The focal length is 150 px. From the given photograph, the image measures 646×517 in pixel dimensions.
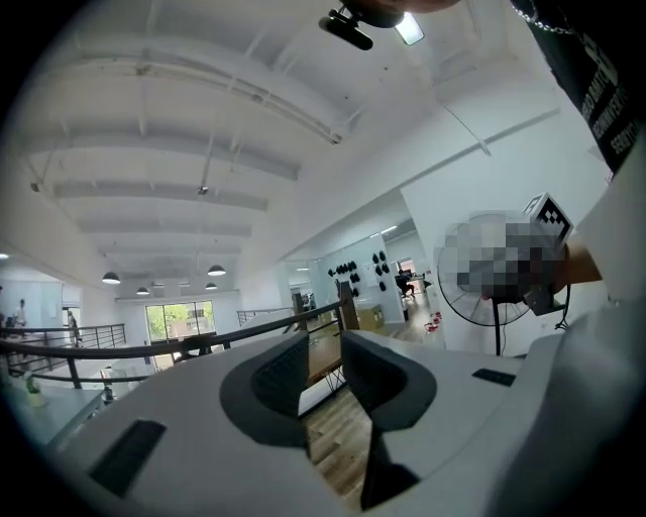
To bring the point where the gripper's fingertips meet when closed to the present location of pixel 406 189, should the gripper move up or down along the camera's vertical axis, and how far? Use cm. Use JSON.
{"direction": "up", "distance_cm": 84.0}

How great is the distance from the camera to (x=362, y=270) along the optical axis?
4155 millimetres

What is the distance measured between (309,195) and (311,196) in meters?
0.066

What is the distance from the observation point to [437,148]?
45.50 inches

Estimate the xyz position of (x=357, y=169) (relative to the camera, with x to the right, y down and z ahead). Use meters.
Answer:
(0.467, -1.232, 1.910)

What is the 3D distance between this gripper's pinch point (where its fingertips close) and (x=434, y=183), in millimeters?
1856

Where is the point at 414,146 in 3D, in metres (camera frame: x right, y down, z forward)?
(1.009, -1.246, 1.335)

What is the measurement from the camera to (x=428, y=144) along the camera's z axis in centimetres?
121.7

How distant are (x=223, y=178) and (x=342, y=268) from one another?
12.723 ft

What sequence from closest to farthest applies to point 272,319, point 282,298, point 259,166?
1. point 259,166
2. point 272,319
3. point 282,298

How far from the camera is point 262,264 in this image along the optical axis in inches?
165.25

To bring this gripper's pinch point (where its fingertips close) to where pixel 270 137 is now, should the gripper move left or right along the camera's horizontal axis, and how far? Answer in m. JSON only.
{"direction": "left", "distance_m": 0.881}

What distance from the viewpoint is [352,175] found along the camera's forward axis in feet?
6.473

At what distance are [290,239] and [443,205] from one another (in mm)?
2686

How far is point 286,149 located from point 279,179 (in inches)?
32.66

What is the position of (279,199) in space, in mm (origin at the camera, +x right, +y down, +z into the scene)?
(-1087, -1425, 3482)

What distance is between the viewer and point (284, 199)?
3.305m

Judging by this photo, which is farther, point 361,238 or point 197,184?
point 361,238

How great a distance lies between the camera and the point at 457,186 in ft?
3.732

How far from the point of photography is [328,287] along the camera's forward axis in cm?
505.0

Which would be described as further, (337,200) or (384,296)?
(384,296)

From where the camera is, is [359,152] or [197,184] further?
[197,184]

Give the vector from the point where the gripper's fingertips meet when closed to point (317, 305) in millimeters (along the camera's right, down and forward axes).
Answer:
(-222, 1491, 4727)

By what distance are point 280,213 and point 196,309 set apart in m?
5.981

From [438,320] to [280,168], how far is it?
361.2cm

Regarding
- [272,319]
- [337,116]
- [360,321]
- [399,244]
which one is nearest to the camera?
[337,116]

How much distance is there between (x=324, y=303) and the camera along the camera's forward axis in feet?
16.370
